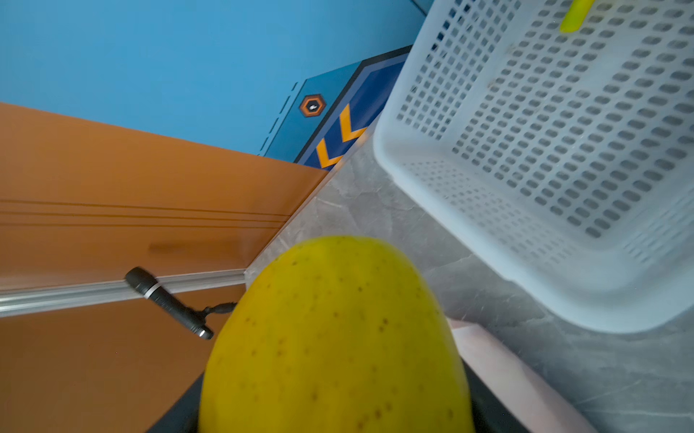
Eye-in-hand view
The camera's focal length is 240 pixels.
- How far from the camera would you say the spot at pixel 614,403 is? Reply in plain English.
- Looking through the camera, the spot at pixel 614,403 is about 21.1 cm away.
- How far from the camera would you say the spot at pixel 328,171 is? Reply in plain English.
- Looking through the camera, the spot at pixel 328,171 is about 58.1 cm away.
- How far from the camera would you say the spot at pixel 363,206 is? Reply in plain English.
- Looking through the camera, the spot at pixel 363,206 is about 45.8 cm away.
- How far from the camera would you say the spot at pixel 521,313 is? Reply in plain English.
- Looking through the camera, the spot at pixel 521,313 is about 26.5 cm away.
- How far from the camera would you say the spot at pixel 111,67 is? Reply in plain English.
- Looking through the camera, the spot at pixel 111,67 is about 28.2 cm away.
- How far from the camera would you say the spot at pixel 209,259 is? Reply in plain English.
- Looking through the camera, the spot at pixel 209,259 is about 77.8 cm away.
